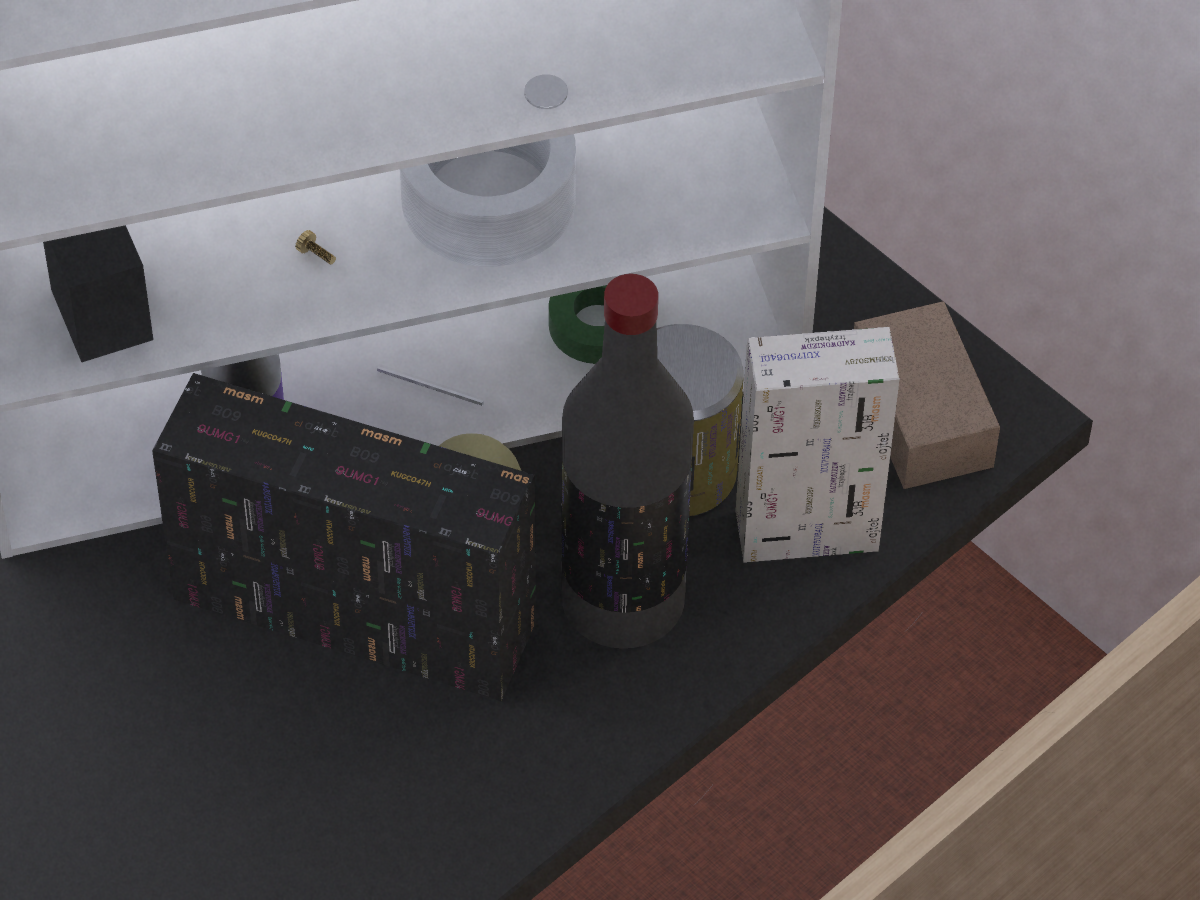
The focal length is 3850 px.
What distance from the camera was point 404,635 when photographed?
2.303 m

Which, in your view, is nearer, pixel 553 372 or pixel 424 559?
pixel 424 559

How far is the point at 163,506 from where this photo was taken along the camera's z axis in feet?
7.490

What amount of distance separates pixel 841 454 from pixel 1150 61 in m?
0.589

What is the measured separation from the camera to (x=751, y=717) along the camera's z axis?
92.52 inches

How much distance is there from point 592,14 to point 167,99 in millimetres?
253

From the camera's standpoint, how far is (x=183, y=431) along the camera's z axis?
2245mm

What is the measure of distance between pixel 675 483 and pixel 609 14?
0.277 m

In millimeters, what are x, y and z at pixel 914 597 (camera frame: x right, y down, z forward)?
(272, 128, 3330)

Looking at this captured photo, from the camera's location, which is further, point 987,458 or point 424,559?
point 987,458

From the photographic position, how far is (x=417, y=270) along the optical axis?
2.323m

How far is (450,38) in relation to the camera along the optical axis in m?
2.237

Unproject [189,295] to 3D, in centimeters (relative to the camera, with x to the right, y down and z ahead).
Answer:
(-24.6, -9.3, 231.0)

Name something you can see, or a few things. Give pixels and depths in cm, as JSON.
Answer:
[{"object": "box", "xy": [815, 443], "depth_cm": 229.0}]

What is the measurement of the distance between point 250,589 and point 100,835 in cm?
17.4

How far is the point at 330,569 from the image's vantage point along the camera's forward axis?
2.273 metres

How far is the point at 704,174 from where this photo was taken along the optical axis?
2370 mm
